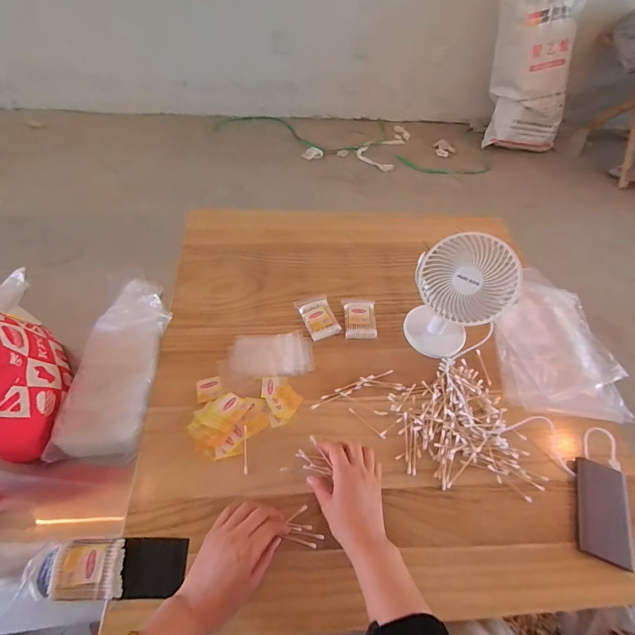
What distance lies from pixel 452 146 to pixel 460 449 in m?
2.06

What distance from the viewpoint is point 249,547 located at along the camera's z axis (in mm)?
403

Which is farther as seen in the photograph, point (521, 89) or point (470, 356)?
point (521, 89)

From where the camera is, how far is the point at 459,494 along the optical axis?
517 millimetres

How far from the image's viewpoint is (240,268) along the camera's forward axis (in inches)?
28.61

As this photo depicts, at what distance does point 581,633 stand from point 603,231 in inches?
70.70

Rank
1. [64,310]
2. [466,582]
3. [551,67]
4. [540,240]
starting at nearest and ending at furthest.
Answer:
[466,582]
[64,310]
[540,240]
[551,67]

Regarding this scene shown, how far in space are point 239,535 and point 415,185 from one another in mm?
1730

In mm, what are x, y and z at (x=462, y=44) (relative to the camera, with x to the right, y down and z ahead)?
(790, -1485, 1912)

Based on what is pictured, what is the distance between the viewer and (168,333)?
0.63 metres

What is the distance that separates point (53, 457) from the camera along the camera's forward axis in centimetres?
53.1

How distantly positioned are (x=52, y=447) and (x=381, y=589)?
49.0 cm

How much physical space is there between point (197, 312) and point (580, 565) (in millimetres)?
692

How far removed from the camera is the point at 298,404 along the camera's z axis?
57.6 cm

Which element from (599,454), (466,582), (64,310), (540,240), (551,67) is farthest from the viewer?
(551,67)

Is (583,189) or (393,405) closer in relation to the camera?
(393,405)

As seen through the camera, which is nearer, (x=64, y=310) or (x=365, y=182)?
(x=64, y=310)

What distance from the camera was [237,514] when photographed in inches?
17.26

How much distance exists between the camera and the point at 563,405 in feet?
2.00

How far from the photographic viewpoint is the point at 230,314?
65.6cm

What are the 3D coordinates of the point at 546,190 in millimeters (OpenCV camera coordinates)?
(1254, -697, 1929)

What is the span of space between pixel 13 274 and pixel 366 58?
207.0 centimetres

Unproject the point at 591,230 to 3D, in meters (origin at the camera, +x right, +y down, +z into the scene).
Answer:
(1.404, -0.443, 1.800)
